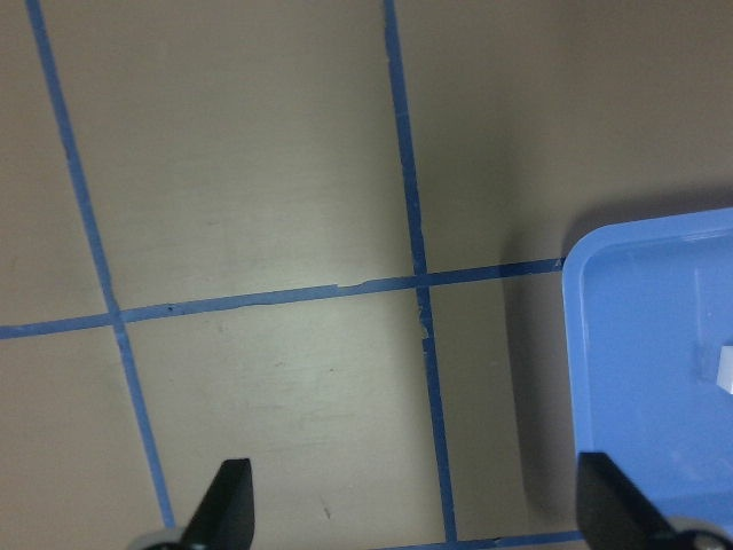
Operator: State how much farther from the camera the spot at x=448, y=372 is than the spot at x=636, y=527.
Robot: 30.9 centimetres
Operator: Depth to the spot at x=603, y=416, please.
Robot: 42.3 centimetres
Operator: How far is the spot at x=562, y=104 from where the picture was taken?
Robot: 37.0 centimetres
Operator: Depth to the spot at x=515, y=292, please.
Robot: 40.3 centimetres
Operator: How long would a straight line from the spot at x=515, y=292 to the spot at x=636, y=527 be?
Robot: 29.9 centimetres
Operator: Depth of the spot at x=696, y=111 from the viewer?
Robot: 36.8 centimetres
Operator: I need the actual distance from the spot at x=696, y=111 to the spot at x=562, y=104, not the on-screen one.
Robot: 9.3 centimetres
